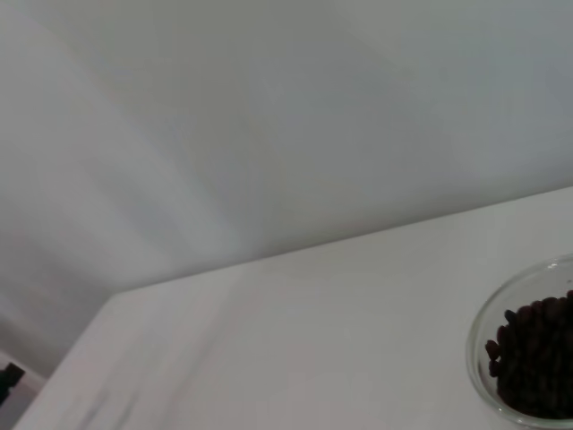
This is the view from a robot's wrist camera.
depth reading for the spot at pixel (494, 365):
25.7 cm.
depth reading for the spot at pixel (466, 396):
33.6 cm.
depth reading for the spot at pixel (4, 67):
56.4 cm.
